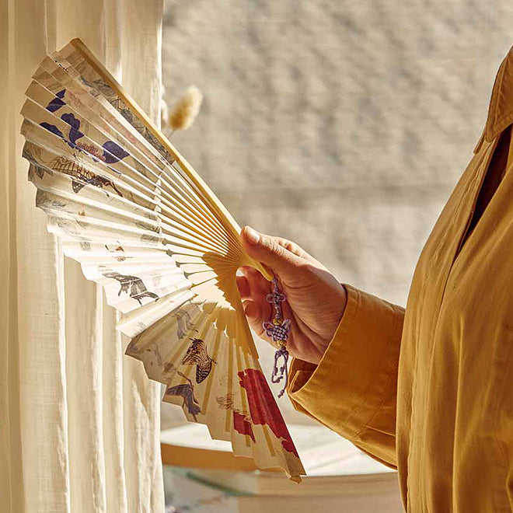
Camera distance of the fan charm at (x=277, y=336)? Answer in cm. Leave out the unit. 83.8
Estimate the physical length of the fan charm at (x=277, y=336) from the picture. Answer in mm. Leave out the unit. 90
